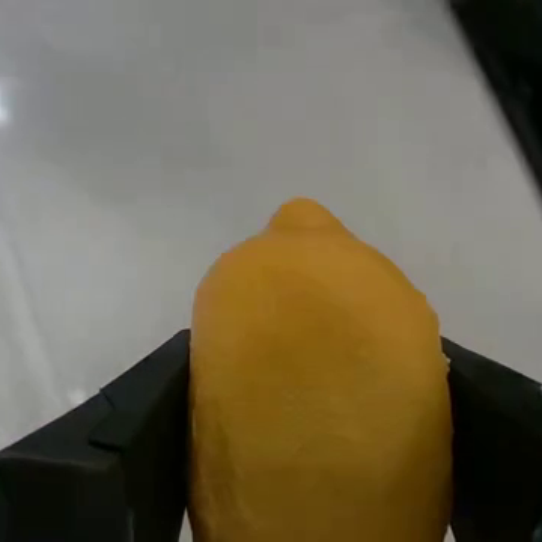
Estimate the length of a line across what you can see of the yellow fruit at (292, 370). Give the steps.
True size ~ 4.1 cm
Opposite edges: (191, 370), (446, 370)
Size in pixels = 446 - 191 = 255 px
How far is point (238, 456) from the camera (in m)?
0.069
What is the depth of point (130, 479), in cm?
6.2
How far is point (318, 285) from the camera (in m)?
0.075
